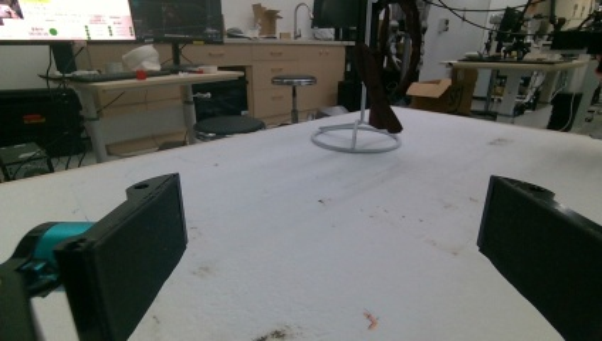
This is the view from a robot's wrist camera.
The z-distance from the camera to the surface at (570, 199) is 29.7 centimetres.
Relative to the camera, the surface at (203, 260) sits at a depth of 21.2 centimetres.
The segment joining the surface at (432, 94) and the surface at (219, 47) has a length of 171.1 centimetres.
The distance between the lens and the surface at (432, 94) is 217.0 centimetres.
